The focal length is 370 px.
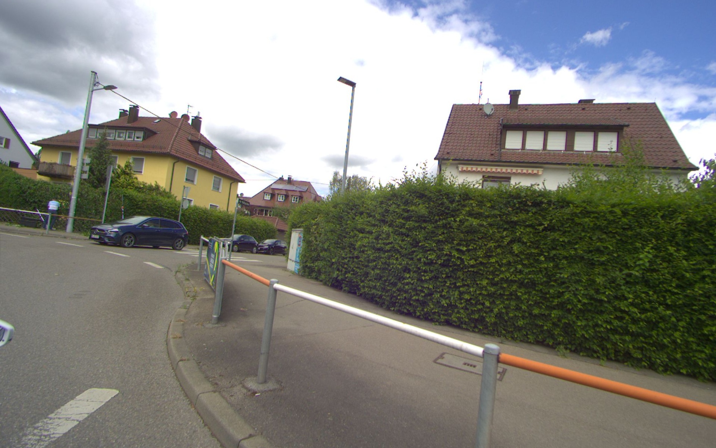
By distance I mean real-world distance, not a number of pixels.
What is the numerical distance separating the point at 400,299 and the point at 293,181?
199 ft

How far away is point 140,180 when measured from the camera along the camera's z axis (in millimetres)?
32229

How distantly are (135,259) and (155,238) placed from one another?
5306 mm

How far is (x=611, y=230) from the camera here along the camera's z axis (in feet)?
18.5

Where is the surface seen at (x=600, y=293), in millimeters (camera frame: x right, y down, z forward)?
(3715, 877, 5677)

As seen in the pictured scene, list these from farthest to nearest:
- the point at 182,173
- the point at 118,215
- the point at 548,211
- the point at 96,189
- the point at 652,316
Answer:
the point at 182,173 > the point at 96,189 > the point at 118,215 > the point at 548,211 > the point at 652,316

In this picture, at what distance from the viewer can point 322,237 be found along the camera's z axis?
10.6 metres

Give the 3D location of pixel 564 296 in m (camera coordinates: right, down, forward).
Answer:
(3.27, 0.96, 5.88)

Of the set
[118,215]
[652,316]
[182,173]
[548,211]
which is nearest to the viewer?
[652,316]

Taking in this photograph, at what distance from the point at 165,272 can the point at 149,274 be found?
0.86 m

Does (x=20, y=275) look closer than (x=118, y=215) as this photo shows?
Yes

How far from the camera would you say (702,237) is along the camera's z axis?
5.18 metres

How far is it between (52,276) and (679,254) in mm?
11322

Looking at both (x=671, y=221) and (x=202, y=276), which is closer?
(x=671, y=221)

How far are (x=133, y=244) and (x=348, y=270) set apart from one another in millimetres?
12601

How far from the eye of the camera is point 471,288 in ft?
21.5

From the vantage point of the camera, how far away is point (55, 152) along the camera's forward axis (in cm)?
3421

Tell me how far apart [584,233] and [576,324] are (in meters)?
1.39

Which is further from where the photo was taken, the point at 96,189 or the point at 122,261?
the point at 96,189

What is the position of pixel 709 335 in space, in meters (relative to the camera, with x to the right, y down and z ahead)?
(4.88, 1.36, 5.14)

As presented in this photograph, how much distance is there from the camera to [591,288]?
574cm

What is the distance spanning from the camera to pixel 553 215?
6.04m

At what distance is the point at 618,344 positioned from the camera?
5.63 meters
